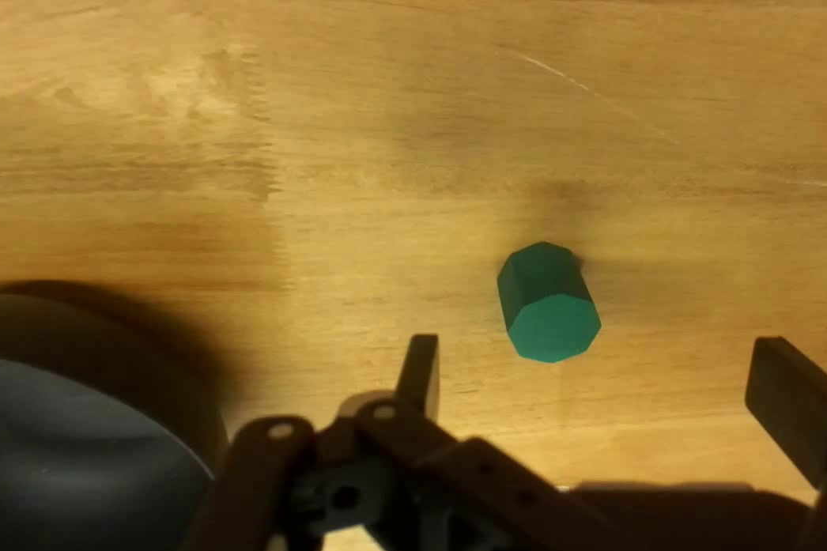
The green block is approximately 1.4 inches in width.
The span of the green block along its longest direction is 2.0 inches.
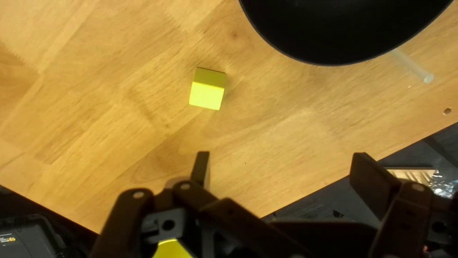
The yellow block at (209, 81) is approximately 1.4 inches in width.
